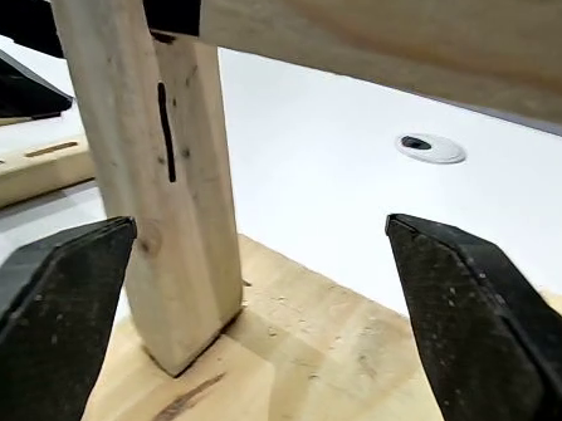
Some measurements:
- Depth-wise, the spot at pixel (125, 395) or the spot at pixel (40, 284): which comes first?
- the spot at pixel (40, 284)
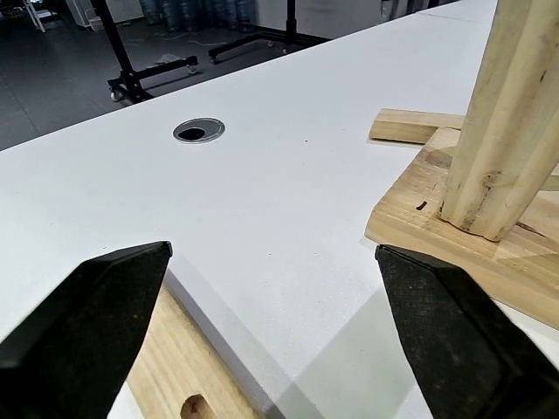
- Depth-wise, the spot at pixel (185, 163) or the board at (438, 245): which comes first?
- the board at (438, 245)
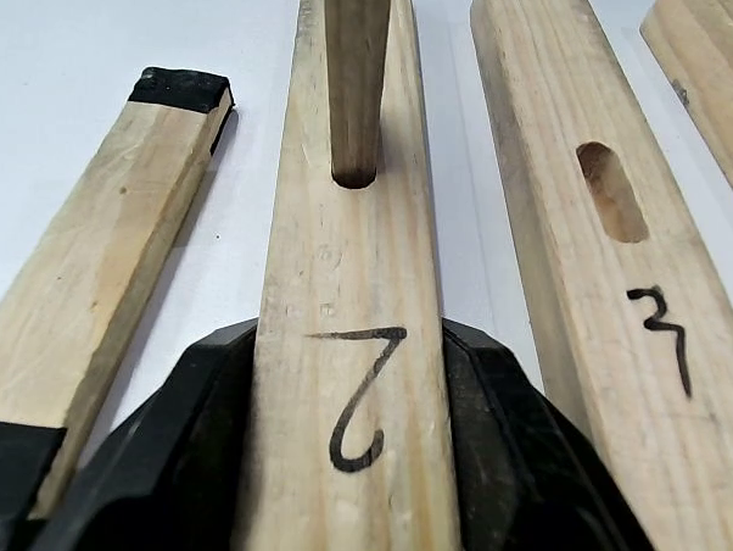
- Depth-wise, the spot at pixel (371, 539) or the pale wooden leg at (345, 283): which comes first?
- the spot at pixel (371, 539)
